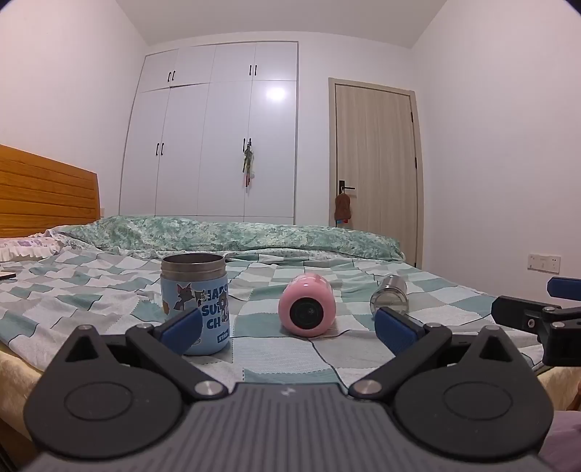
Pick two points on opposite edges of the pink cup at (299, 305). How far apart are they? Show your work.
True span ≈ 7.9 cm
Endpoints: (278, 305), (335, 305)
Span in pixels = 335 - 278 = 57 px
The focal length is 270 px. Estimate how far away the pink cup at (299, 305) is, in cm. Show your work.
Distance from the camera = focal length × true span / span in pixels = 270 × 7.9 / 57 = 37.4 cm
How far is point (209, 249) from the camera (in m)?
1.126
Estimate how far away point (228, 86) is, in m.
2.294
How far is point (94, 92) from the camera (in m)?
1.607
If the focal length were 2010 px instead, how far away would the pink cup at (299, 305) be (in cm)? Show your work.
Distance from the camera = focal length × true span / span in pixels = 2010 × 7.9 / 57 = 278.6 cm
